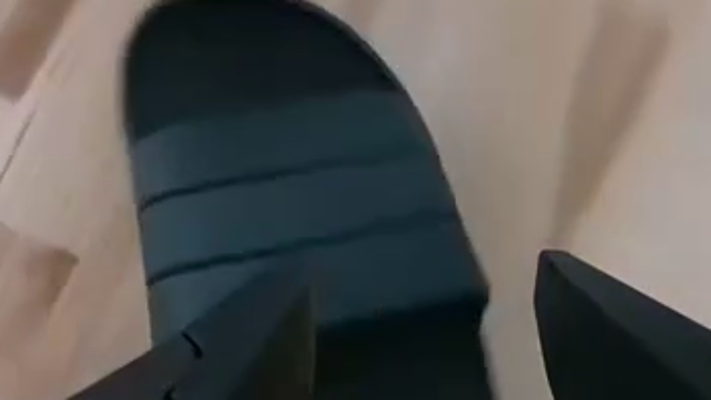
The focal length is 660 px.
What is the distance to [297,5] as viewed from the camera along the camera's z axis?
0.220 m

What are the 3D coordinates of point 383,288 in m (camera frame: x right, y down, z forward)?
(0.008, 0.024, 0.178)

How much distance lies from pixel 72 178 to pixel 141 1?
0.230 feet

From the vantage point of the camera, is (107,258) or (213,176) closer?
(213,176)

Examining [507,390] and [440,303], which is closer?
[440,303]

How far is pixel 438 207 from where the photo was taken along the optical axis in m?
0.187

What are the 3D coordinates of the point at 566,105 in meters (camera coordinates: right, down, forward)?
(0.081, -0.036, 0.249)

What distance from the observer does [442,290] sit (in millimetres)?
179

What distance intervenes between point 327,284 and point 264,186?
3.2 cm

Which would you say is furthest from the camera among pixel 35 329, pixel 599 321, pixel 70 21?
pixel 70 21

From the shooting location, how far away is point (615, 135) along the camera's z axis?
0.815ft

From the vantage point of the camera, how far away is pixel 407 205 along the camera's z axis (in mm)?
186

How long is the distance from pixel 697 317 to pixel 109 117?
0.732ft

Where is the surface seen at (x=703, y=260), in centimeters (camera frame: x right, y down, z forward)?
(13.0, 2.2, 24.2)

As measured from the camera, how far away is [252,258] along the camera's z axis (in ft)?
0.568

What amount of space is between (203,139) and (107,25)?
8.8cm

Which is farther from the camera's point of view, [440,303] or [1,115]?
[1,115]

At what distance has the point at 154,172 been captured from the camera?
18.2 cm

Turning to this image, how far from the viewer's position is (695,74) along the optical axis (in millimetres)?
256

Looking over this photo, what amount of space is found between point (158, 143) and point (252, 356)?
0.417 ft

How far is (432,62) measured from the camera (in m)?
0.248

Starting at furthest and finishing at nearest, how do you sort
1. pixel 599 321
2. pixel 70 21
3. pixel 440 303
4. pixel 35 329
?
pixel 70 21 > pixel 35 329 > pixel 440 303 > pixel 599 321

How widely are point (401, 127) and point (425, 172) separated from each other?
0.015 m
